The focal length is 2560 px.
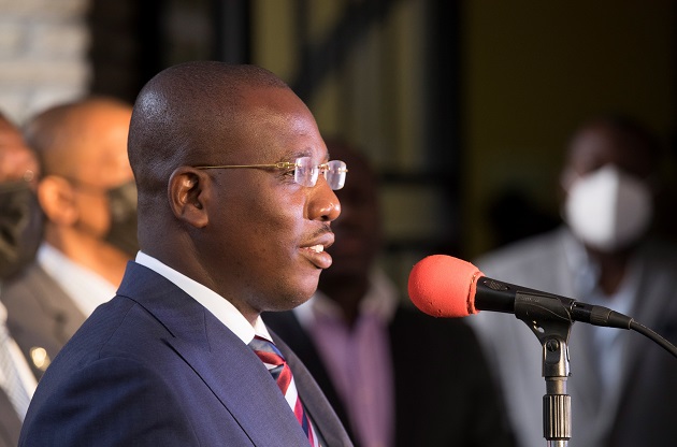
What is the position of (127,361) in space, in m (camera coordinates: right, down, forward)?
(-0.29, 0.19, 3.50)

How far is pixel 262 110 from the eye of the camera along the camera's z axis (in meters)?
3.90

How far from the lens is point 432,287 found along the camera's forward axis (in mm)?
3961

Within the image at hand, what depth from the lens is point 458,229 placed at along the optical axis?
13891 mm

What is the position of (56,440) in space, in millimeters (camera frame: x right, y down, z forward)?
(-381, 292, 3459)

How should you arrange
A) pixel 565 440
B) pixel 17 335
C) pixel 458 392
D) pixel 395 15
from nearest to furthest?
pixel 565 440
pixel 17 335
pixel 458 392
pixel 395 15

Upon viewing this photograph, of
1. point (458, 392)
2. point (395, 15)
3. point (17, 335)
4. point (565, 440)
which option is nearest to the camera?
point (565, 440)

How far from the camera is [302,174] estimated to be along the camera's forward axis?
3924 mm

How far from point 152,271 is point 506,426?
4330 mm

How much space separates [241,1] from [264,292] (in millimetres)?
6963

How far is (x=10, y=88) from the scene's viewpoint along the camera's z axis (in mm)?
8891

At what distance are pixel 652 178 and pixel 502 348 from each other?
1061 mm

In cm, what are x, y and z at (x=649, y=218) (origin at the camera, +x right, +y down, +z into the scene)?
(119, -2, 979)

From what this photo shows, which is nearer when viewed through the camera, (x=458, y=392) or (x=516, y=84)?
(x=458, y=392)

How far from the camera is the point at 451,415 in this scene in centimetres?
777

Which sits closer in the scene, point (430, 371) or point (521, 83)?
point (430, 371)

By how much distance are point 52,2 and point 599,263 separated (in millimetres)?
2242

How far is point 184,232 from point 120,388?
495 millimetres

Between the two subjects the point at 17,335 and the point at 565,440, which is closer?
the point at 565,440

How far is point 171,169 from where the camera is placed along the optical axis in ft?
12.8

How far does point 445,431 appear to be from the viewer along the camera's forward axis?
7.72 meters

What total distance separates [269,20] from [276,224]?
8.29 m

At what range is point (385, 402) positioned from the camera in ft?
25.6
